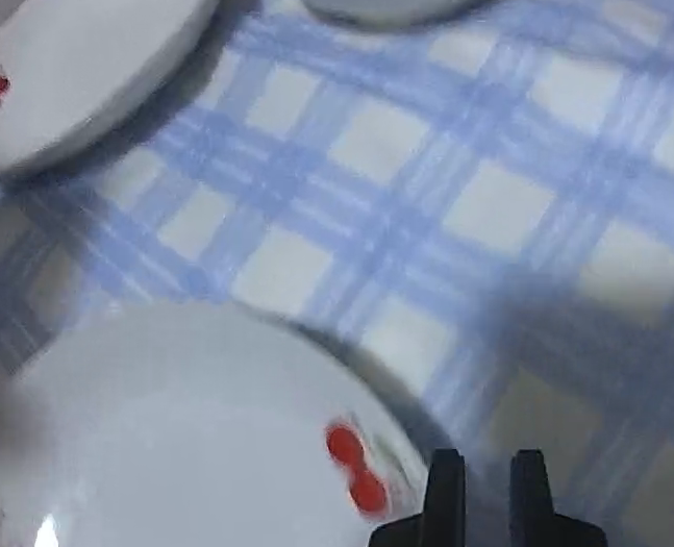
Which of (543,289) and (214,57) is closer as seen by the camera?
(543,289)

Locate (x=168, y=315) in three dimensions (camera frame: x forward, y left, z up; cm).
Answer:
(19.3, 5.2, -1.2)

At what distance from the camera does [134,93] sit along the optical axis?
0.257 meters

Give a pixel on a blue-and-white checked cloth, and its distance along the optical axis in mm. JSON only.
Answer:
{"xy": [590, 238], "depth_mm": 191}

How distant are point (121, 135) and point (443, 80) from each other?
151mm

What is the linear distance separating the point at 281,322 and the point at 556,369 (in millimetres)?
89

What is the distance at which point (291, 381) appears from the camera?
0.183 m

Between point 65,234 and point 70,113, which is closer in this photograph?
point 65,234

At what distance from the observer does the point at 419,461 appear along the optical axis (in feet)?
0.504

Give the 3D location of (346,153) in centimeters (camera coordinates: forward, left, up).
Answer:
(22.8, -0.3, 4.3)

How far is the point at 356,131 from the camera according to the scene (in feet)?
0.756

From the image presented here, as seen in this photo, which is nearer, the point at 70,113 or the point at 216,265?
the point at 216,265

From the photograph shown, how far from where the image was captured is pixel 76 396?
20.7cm

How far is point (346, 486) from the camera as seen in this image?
178mm

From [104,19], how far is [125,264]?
18.2cm

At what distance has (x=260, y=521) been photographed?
7.24 inches

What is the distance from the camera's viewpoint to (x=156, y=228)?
0.251 m
